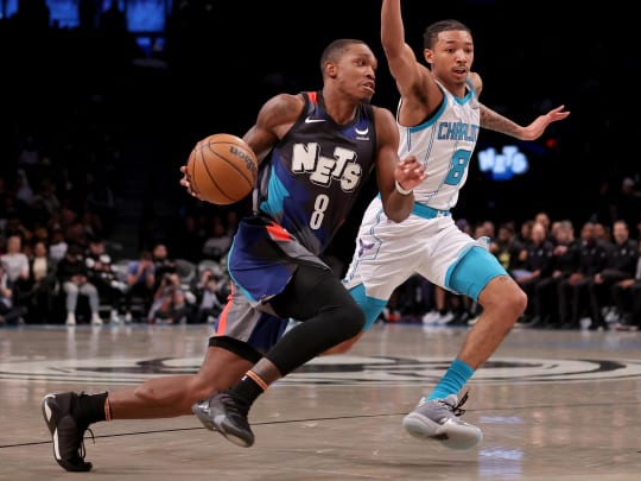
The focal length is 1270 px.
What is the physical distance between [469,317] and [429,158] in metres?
14.1

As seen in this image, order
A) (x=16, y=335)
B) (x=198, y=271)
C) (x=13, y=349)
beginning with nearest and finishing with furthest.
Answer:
(x=13, y=349) → (x=16, y=335) → (x=198, y=271)

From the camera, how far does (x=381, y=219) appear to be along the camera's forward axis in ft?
21.8

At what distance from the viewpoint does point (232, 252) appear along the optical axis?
5.41m

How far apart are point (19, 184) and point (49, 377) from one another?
14.0 m

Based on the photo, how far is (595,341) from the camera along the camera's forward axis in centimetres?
1522

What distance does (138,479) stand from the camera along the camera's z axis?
484 centimetres

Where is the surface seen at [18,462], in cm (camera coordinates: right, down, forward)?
(-125, 92, 524)

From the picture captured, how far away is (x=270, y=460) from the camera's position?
17.6 feet

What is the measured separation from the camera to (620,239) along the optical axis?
18.8 meters

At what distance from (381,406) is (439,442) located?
2.14m

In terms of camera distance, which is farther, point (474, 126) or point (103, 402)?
point (474, 126)

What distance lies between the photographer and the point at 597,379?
961 cm

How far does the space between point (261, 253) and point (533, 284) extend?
14.9m

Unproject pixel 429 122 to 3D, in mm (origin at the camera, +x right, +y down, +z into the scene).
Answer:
(561, -607, 6534)

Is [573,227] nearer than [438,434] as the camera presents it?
No

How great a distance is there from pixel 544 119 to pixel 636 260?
38.6 feet

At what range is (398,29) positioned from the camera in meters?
5.87

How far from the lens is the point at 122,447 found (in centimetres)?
573

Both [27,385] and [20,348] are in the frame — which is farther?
[20,348]

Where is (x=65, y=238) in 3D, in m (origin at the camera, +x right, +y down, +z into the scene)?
(-4.25, -0.04, 21.17)

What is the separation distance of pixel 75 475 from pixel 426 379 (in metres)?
4.87

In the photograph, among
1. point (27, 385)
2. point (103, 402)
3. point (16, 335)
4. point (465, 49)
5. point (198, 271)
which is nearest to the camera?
point (103, 402)
